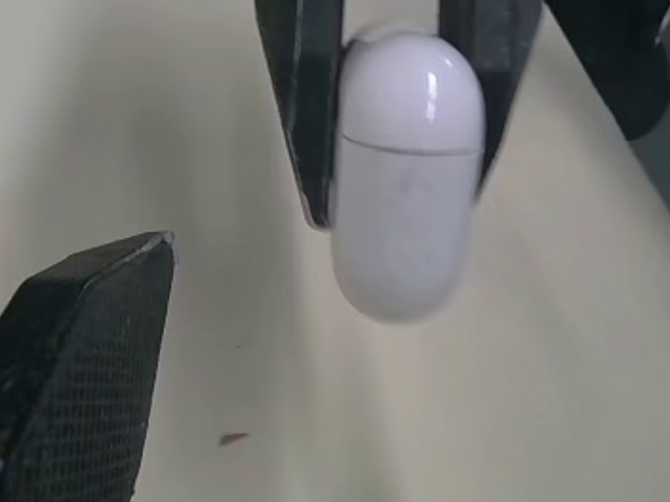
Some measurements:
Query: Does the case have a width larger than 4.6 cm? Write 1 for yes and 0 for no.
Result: 0
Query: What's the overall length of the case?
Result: Roughly 4.0 cm at its longest.
